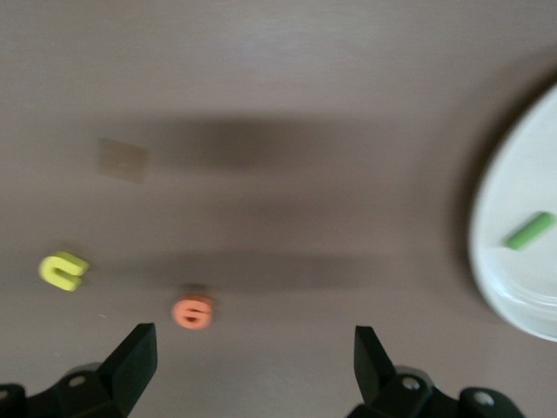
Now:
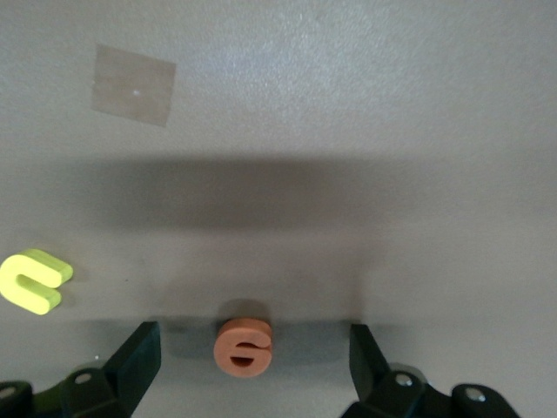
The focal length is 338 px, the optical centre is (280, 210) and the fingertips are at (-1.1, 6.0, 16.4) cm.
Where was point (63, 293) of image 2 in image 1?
[83, 278]
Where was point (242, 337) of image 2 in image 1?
[191, 305]
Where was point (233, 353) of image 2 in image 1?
[186, 314]
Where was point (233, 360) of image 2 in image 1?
[186, 319]
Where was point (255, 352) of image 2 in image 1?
[200, 314]
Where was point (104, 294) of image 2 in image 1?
[109, 279]
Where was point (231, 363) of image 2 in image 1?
[185, 320]
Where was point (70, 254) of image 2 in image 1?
[85, 255]
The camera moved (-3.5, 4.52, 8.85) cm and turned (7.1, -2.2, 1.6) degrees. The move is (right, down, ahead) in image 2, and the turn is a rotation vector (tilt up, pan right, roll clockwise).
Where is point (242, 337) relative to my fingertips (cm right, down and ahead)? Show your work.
Same point in image 1: (191, 305)
Lens distortion: small
Corrected for the turn = (191, 305) rotated by (-7.1, 2.2, -1.6) degrees = (205, 353)
Shift in x = 205 - 242 = -37 px
Pixels from centre = 205 - 280 = -75 px
Depth = (focal length * move right - pixels from centre * move ahead) / shift = (338 * (-3.5) - (-75) * 8.85) / (-37) = (-1183 - (-663.75)) / (-37) = -519.25 / (-37) = 14.0 cm
Right of the camera = (x - centre x) * depth / focal length = (242 - 280) * 14.0 / 338 = -1.6 cm
Down from the camera = (y - centre y) * depth / focal length = (337 - 210) * 14.0 / 338 = 5.3 cm
Offset = (right, down, depth) - fingertips = (-1.6, 5.3, 14.0) - (-1.1, 6.0, 16.4) = (-0.5, -0.7, -2.4) cm
Between the fingers? maybe
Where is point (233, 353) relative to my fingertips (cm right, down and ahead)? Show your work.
Same point in image 1: (186, 314)
Lens distortion: small
Corrected for the turn = (186, 314) rotated by (-7.1, 2.2, -1.6) degrees = (199, 363)
Shift in x = 199 - 233 = -34 px
Pixels from centre = 199 - 280 = -81 px
Depth = (focal length * move right - pixels from centre * move ahead) / shift = (338 * (-3.5) - (-81) * 8.85) / (-34) = (-1183 - (-716.85)) / (-34) = -466.15 / (-34) = 13.7 cm
Right of the camera = (x - centre x) * depth / focal length = (233 - 280) * 13.7 / 338 = -1.9 cm
Down from the camera = (y - centre y) * depth / focal length = (353 - 210) * 13.7 / 338 = 5.8 cm
Offset = (right, down, depth) - fingertips = (-1.9, 5.8, 13.7) - (-1.1, 6.0, 16.4) = (-0.8, -0.2, -2.7) cm
Between the fingers? maybe
